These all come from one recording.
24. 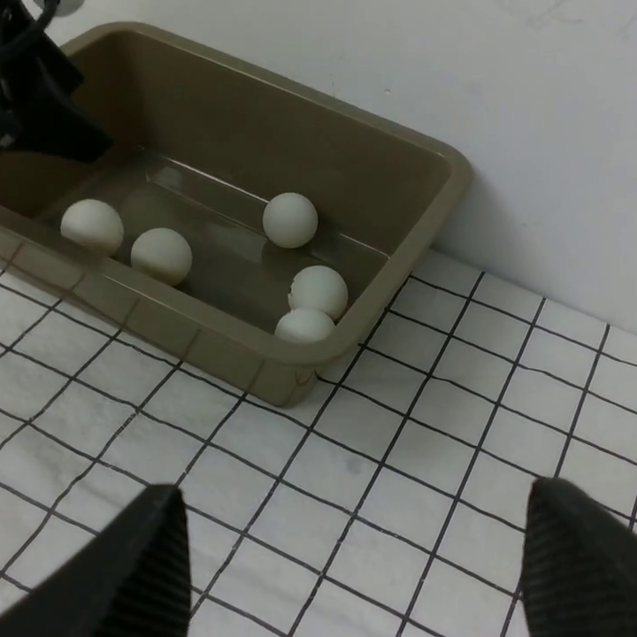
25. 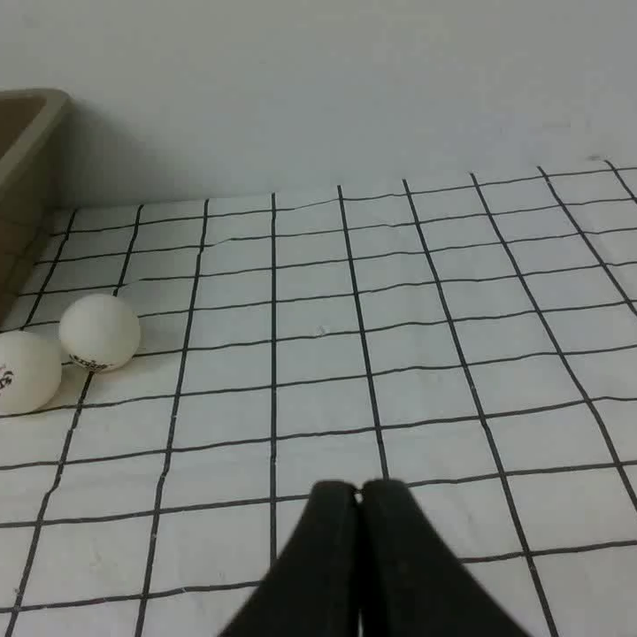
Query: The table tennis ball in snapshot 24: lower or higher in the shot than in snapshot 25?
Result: higher
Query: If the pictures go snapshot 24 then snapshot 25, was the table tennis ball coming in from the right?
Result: yes
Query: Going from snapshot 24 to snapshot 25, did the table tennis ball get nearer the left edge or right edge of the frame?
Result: left edge
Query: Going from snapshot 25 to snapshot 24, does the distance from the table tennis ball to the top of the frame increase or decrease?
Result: decrease
